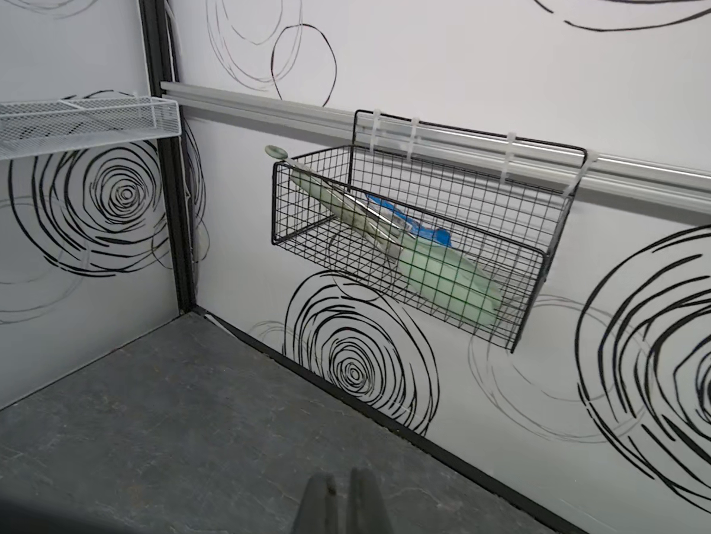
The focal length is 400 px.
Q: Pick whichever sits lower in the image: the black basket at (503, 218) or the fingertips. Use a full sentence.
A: The fingertips are lower in the image.
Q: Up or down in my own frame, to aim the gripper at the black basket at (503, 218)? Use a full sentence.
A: In the gripper frame, the vertical direction toward the black basket at (503, 218) is down.
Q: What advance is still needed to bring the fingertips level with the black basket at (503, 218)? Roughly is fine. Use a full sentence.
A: The fingertips would draw level with the black basket at (503, 218) after a forward move of 0.35 meters.
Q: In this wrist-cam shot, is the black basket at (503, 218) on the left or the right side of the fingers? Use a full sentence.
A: To grasp the black basket at (503, 218), the jaws have to slide right.
